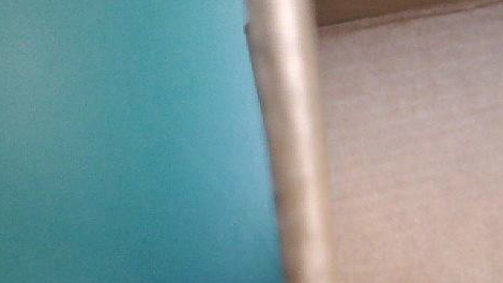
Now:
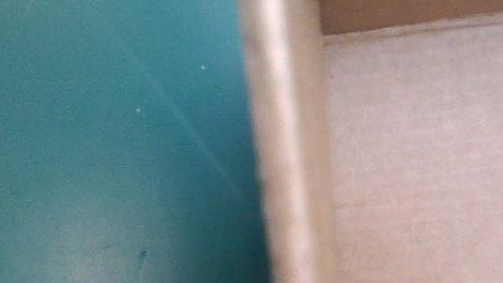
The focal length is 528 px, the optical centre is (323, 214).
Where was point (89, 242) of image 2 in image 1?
out of view
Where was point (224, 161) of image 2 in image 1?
[261, 248]
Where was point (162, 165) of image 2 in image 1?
[228, 250]
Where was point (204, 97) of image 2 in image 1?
[253, 215]
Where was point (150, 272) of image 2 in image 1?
out of view
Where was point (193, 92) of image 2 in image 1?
[247, 213]
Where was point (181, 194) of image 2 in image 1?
[237, 265]
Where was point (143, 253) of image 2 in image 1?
out of view
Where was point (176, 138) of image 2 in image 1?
[236, 236]
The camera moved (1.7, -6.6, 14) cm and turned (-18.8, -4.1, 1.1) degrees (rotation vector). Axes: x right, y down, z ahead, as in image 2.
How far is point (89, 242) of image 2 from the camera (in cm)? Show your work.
Same point in image 1: out of view, so can't triangulate
Estimated depth ~ 17.5 cm
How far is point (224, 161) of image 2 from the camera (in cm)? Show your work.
Same point in image 1: (261, 248)
Lens distortion: small
With the camera's turn undone = (261, 248) rotated by (18.8, 4.1, -1.1) degrees = (297, 73)
Parallax in y = 73 - 161 = -88 px
Pixels from centre = 73 - 214 = -141 px
Depth = (focal length * move down - pixels from centre * move ahead) / parallax = (528 * (-6.6) - (-141) * 14) / (-88) = (-3484.8 - (-1974)) / (-88) = -1510.8 / (-88) = 17.2 cm
